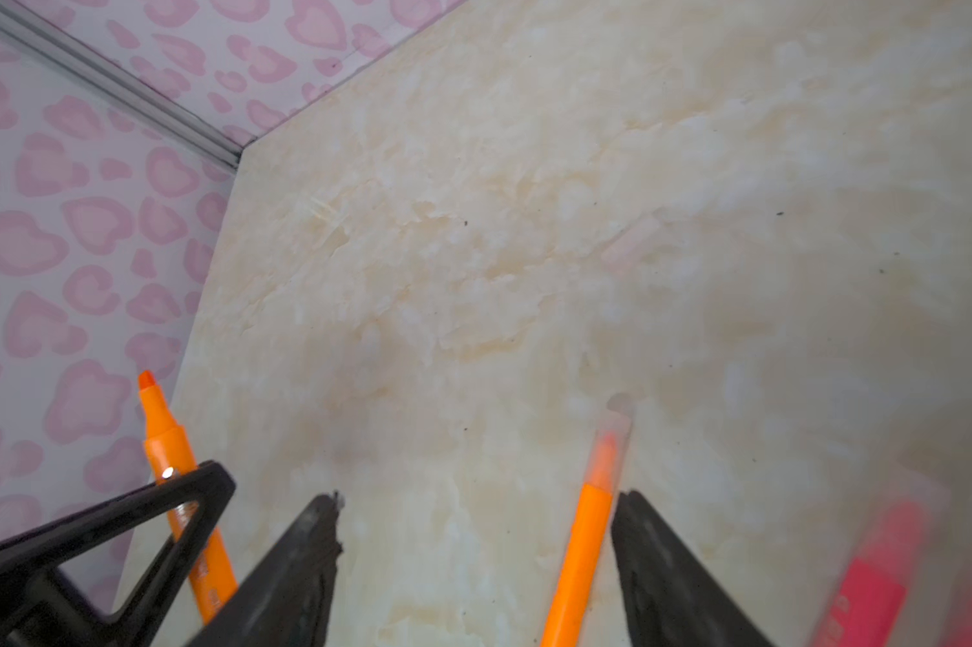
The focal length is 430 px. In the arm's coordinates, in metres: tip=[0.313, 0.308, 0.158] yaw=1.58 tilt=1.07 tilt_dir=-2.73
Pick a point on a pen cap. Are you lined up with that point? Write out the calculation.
Pen cap: at (607, 456)
Going straight down, the gripper lands at: (654, 511)
Error right in the image ≈ -0.017 m
Error up in the image ≈ 0.023 m
Image right, in the arm's axes = (cos(yaw), sin(yaw)) = (cos(1.58), sin(1.58)) = (-0.009, 1.000)
Image up, in the arm's axes = (-sin(yaw), cos(yaw)) = (-1.000, -0.009)
Move = error right × image right + error up × image up = -0.017 × (-0.009, 1.000) + 0.023 × (-1.000, -0.009) = (-0.023, -0.017) m
New position = tip + move = (0.313, 0.308) + (-0.023, -0.017) = (0.290, 0.291) m
Length of the move = √((-0.023)² + (-0.017)²) = 0.029 m
Lined up (within 0.02 m)? 0.029 ≥ 0.02, so no
